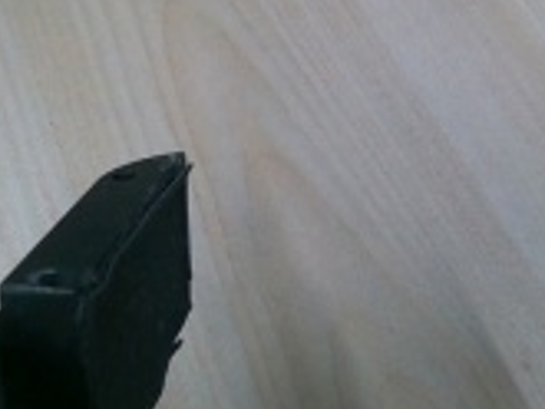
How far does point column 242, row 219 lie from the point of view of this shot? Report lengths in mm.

143

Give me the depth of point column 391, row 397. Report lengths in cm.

12.8

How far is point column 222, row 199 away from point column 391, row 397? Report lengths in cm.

4.9

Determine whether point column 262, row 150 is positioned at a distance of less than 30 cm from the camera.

yes

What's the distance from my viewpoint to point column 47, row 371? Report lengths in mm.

71

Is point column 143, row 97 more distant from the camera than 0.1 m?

yes

